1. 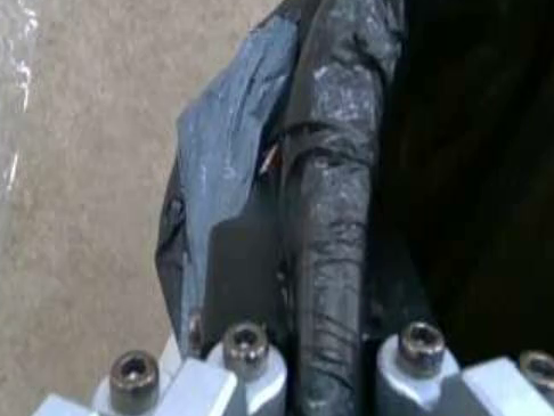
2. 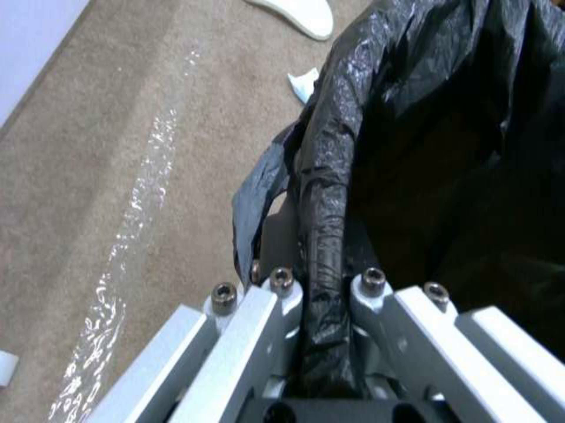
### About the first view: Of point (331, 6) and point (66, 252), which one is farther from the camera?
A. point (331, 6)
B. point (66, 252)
B.

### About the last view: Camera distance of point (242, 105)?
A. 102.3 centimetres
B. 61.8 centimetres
B.

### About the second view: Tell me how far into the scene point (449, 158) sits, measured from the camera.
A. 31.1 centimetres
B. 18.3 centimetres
B.

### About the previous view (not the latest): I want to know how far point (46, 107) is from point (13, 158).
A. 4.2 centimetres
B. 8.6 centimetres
A.

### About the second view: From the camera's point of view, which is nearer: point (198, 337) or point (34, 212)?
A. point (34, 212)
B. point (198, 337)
B.

